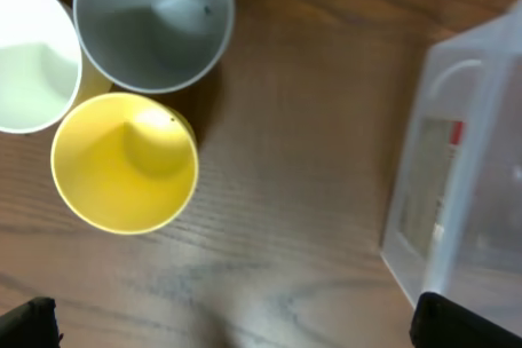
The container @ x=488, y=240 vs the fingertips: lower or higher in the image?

Higher.

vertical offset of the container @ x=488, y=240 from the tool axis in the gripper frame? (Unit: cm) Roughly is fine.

9 centimetres down.

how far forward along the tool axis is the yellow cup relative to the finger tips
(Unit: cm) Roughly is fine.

Around 19 centimetres.

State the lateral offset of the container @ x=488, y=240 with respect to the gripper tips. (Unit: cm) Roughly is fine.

20 centimetres to the right.

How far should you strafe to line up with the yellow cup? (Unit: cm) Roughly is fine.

8 centimetres to the left.

